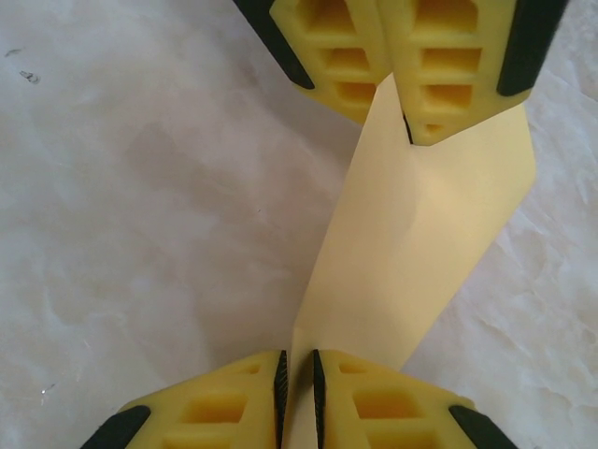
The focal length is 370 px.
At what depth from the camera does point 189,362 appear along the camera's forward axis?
0.356 feet

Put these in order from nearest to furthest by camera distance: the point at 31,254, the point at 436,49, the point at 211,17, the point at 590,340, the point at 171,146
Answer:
1. the point at 436,49
2. the point at 31,254
3. the point at 171,146
4. the point at 211,17
5. the point at 590,340

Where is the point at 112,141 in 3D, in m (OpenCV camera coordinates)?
(-0.061, -0.028, 0.119)

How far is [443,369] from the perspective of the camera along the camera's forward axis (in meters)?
0.141

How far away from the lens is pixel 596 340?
178 millimetres

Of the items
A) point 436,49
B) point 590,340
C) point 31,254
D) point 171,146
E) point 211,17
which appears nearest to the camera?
point 436,49

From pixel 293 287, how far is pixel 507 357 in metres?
0.100

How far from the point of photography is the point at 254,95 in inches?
5.74

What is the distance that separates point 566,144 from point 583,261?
0.075 metres

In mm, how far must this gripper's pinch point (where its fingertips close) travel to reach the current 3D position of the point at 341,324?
20

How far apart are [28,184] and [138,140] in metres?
0.035

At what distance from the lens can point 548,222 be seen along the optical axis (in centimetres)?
19.2

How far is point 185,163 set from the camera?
0.127 metres

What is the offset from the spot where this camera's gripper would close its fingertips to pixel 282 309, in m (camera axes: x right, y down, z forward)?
(-0.006, -0.008, 0.031)

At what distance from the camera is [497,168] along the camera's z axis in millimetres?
146

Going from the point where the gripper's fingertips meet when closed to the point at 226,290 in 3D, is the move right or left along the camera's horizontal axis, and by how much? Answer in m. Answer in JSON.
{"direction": "left", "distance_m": 0.024}

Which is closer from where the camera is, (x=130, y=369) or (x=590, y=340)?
(x=130, y=369)

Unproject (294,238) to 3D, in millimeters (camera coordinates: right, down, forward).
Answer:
(-2, 3, 134)

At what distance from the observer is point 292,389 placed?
9.7 cm

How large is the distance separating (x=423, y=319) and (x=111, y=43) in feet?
0.492

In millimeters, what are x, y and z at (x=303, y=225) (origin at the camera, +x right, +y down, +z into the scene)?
(1, -1, 137)

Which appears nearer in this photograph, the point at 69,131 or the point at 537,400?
the point at 69,131

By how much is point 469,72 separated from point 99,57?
0.397 feet

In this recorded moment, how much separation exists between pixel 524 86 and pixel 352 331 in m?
0.077

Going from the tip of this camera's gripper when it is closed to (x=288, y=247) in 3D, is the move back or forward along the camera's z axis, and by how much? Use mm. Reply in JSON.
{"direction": "forward", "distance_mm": 38}

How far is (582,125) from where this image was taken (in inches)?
9.24

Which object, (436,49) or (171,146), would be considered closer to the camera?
(436,49)
